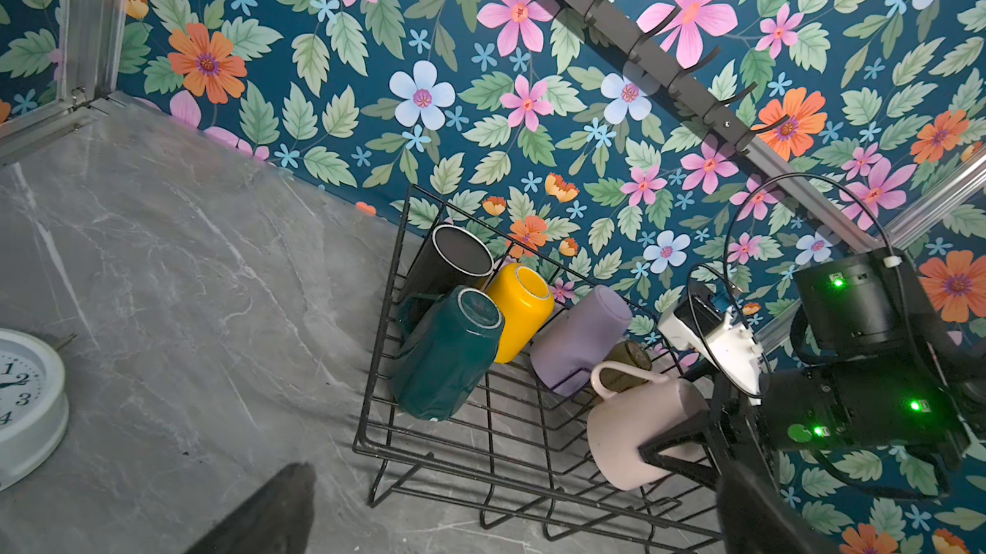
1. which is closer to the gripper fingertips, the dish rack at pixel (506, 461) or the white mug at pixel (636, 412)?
The white mug.
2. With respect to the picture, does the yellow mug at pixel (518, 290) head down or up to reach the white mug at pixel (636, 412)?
Down.
